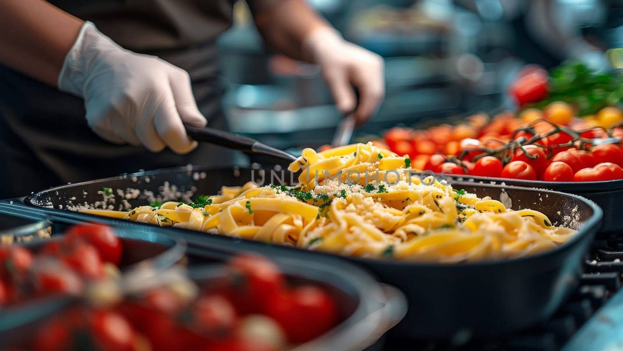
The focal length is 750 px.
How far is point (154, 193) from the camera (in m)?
0.705
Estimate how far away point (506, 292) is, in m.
0.391
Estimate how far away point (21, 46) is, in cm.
71.8
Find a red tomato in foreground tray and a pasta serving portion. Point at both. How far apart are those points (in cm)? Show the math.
Red tomato in foreground tray: pixel (303, 312), depth: about 33.3 cm
Pasta serving portion: pixel (362, 213), depth: about 53.7 cm
Offset across the image: about 4.5 cm
Depth offset = 53.7 - 33.3 = 20.4 cm
Straight-line distance = sqrt(offset across the image^2 + depth offset^2) = sqrt(4.5^2 + 20.4^2) = 20.9 cm
